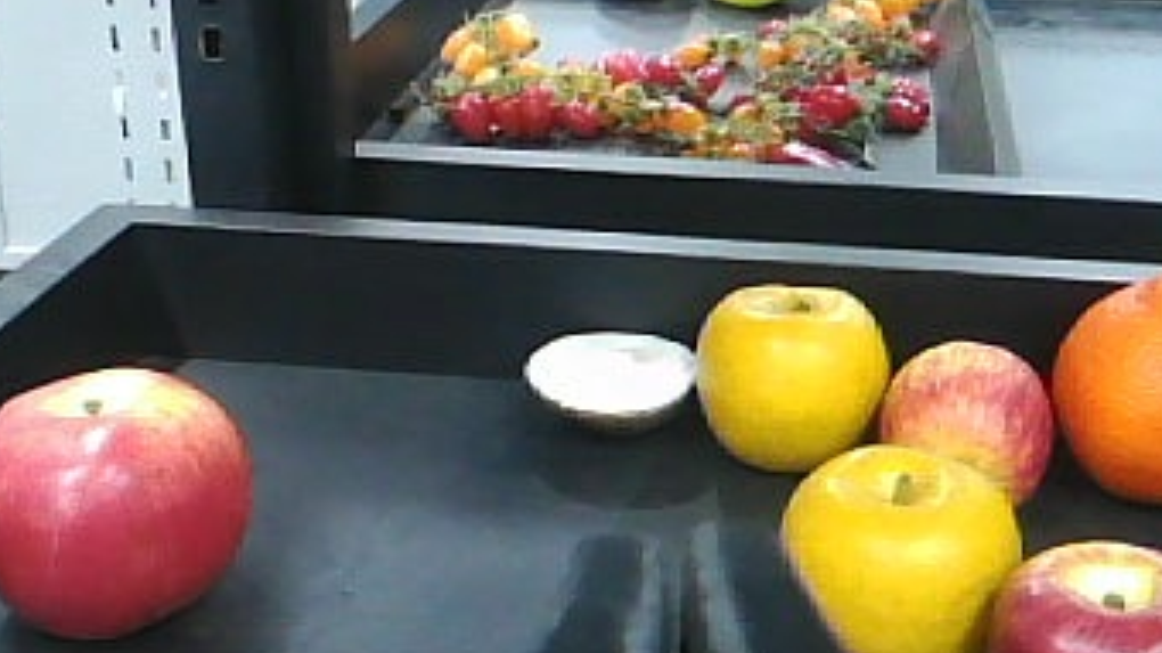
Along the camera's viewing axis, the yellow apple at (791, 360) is 68.5 centimeters out.
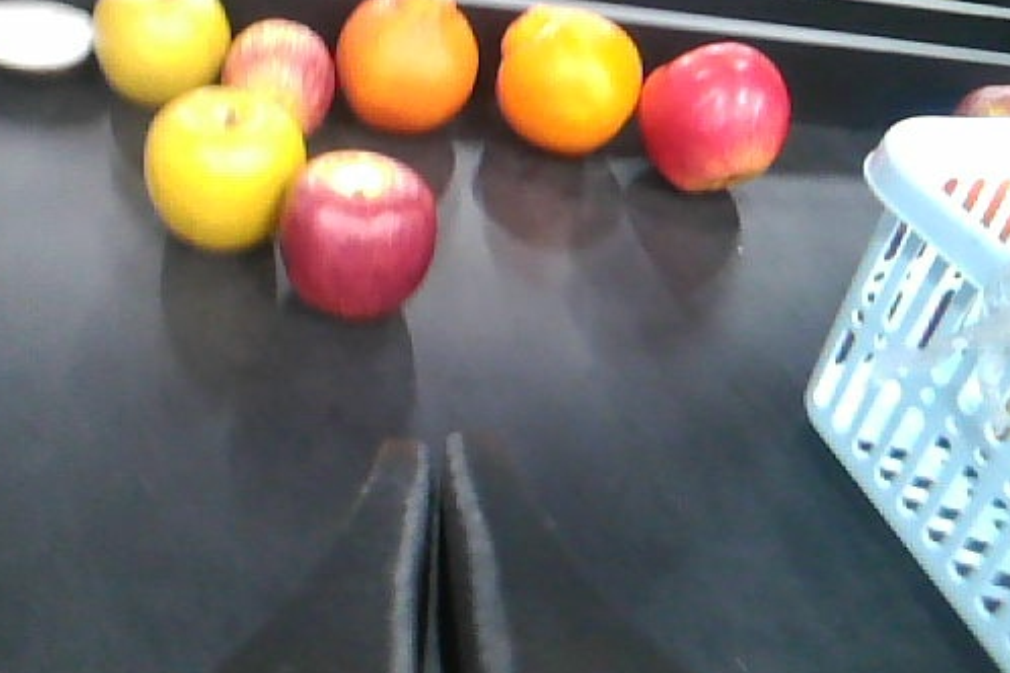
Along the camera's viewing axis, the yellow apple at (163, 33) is 60.4 centimeters out.
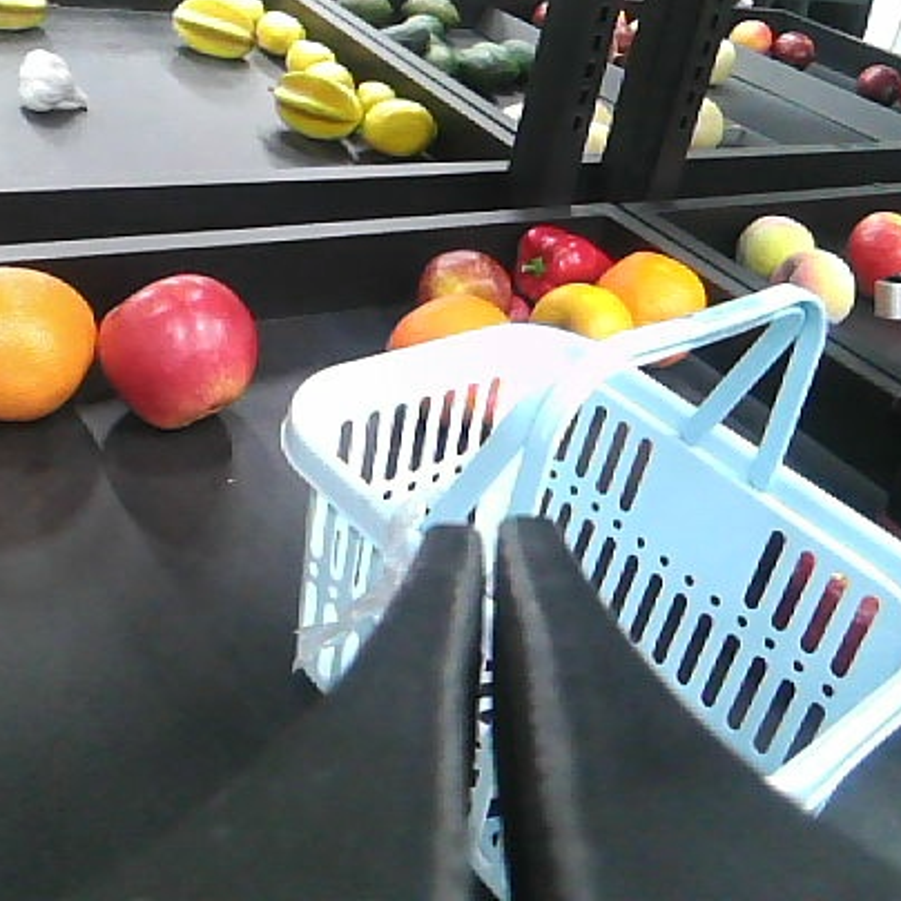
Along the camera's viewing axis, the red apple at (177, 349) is 66.5 centimeters out.
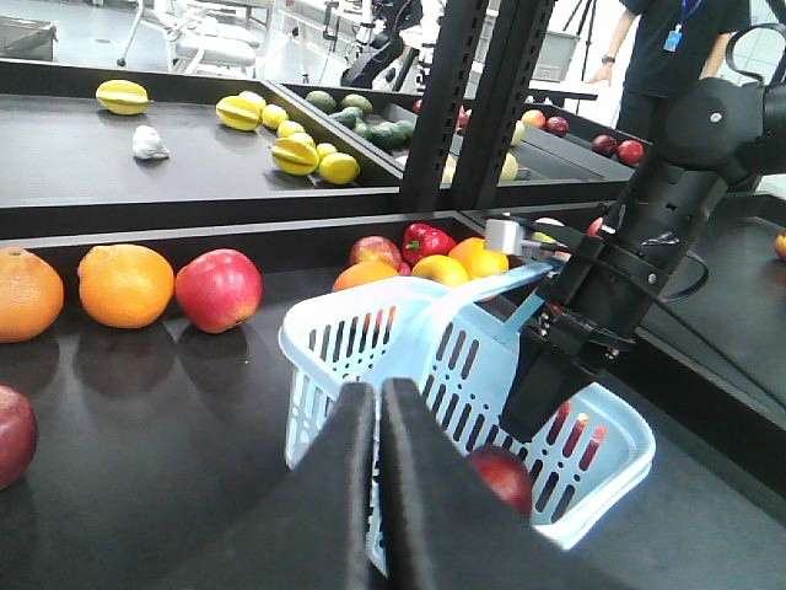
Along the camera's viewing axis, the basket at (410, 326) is 38.8 centimeters out.
